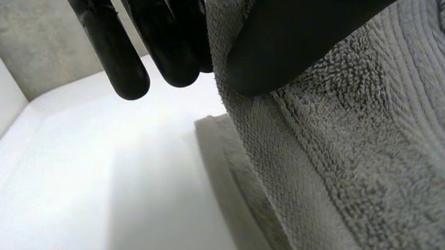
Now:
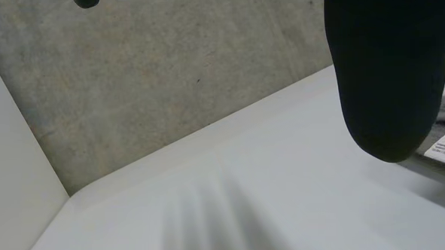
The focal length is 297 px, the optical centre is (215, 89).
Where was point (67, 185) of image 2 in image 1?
[25, 90]
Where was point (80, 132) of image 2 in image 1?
[40, 33]
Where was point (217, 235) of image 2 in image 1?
[209, 147]
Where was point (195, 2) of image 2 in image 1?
out of view
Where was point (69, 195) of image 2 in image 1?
[28, 100]
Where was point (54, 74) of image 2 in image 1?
out of view
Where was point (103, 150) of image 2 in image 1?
[67, 56]
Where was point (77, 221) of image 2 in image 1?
[43, 126]
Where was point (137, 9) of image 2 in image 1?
out of view
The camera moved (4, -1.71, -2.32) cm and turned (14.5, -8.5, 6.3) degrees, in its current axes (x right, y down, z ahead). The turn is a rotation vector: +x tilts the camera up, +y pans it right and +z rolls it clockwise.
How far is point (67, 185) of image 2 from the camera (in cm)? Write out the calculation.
Same point in image 1: (25, 90)
Lens distortion: small
Corrected for the turn = (25, 90) rotated by (-14.5, 8.5, -6.3) degrees = (81, 182)
Disparity in x = 81 - 67 = 14 px
Pixels from centre = 81 - 215 = -134 px
Depth = (focal length * move right - pixels from centre * move ahead) / disparity = (297 * 4 - (-134) * (-2.32)) / 14 = (1188 - 310.88) / 14 = 877.12 / 14 = 62.7 cm
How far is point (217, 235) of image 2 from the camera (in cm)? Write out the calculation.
Same point in image 1: (209, 147)
Lens distortion: small
Corrected for the turn = (209, 147) rotated by (-14.5, 8.5, -6.3) degrees = (266, 230)
Disparity in x = 266 - 217 = 49 px
Pixels from centre = 266 - 215 = 51 px
Depth = (focal length * move right - pixels from centre * move ahead) / disparity = (297 * 4 - 51 * (-2.32)) / 49 = (1188 - (-118.32)) / 49 = 1306.32 / 49 = 26.7 cm
